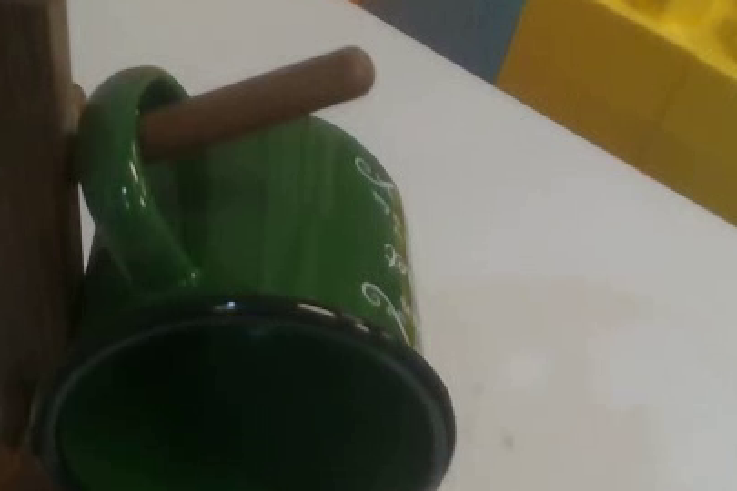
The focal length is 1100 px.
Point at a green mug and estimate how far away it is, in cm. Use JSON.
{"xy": [248, 397], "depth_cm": 29.2}
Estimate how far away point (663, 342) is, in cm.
57.3
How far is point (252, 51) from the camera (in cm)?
65.3
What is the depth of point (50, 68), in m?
0.19
